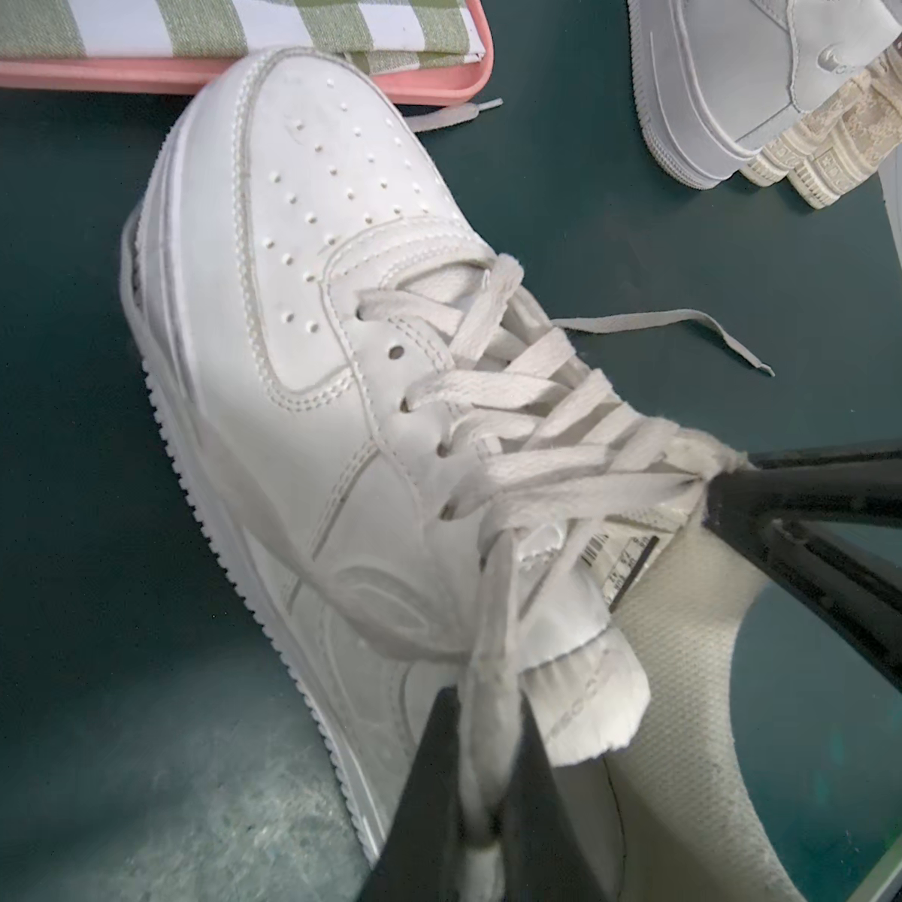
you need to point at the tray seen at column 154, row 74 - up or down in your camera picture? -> up
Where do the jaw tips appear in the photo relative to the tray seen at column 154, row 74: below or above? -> below
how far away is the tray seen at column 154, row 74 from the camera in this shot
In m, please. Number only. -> 0.158
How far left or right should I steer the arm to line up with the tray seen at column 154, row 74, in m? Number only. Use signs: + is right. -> -0.102
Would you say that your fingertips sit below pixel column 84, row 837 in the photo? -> no
